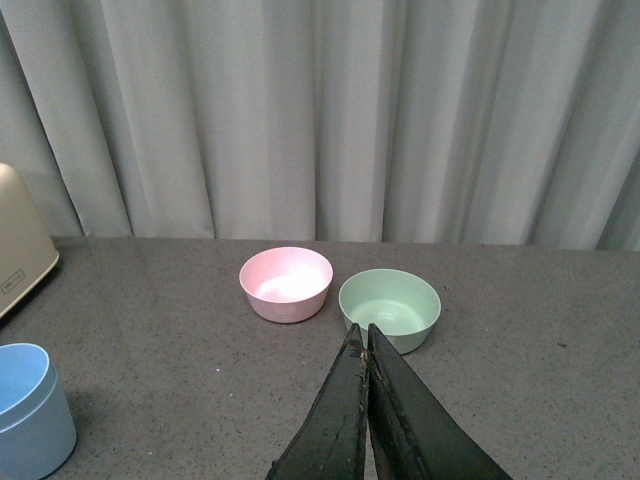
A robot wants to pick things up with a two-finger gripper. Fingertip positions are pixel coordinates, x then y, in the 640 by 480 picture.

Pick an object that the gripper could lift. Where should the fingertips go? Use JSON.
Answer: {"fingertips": [[397, 333], [427, 365]]}

